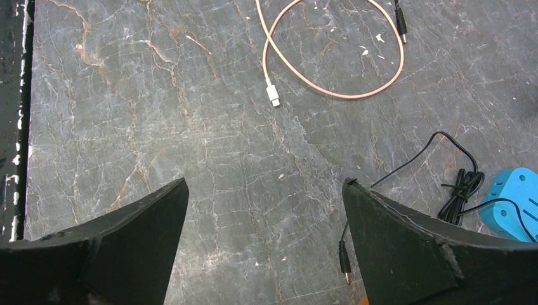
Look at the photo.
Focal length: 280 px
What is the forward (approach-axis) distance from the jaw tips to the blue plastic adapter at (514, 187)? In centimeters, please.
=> For the fingertips to be even with the blue plastic adapter at (514, 187), the arm must advance 5.2 cm.
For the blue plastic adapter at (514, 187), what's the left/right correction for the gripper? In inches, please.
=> The sideways correction needed to align the end effector with the blue plastic adapter at (514, 187) is 9.0 in right.
